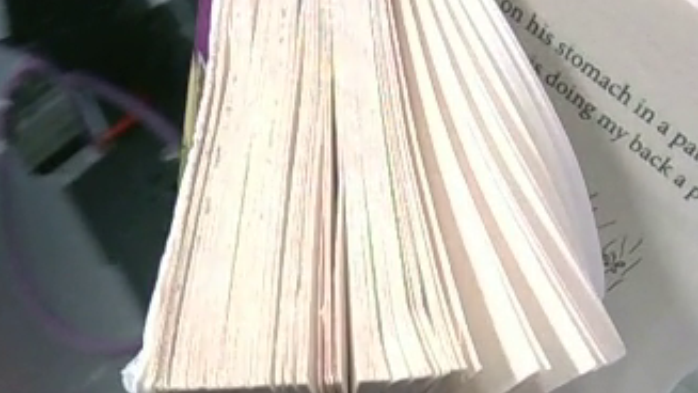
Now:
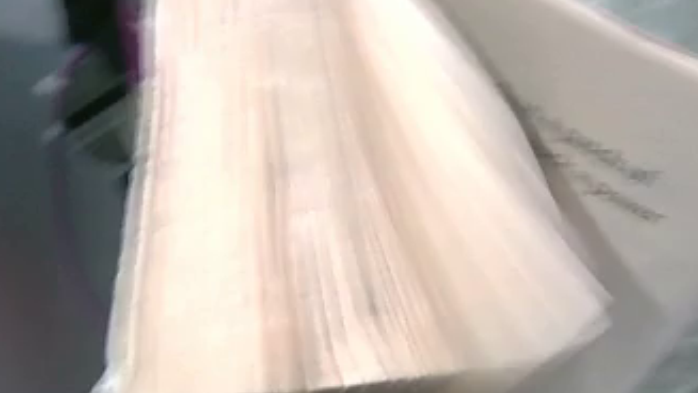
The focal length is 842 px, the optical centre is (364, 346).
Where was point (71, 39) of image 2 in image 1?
[3, 38]
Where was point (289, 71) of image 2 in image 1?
moved
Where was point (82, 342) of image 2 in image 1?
[35, 356]
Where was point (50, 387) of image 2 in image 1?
out of view
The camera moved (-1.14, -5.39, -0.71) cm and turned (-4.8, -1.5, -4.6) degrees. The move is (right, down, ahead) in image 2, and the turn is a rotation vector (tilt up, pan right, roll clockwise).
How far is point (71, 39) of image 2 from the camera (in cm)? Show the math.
Match in image 1: (3, 38)
Lens distortion: small
Corrected for the turn = (3, 38) rotated by (4.8, 1.5, 4.6) degrees = (45, -69)
Shift in y = -69 - 39 = -108 px
Pixels from centre = -69 - 346 = -415 px
Depth = (focal length · move down - pixels from centre · move ahead) / shift = (842 · (-5.39) - (-415) · (-0.71)) / (-108) = (-4538.38 - 294.65) / (-108) = -4833.03 / (-108) = 44.8 cm
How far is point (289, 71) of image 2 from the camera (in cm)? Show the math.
Match in image 1: it moved, so can't triangulate
Depth by eye ≈ 9.8 cm
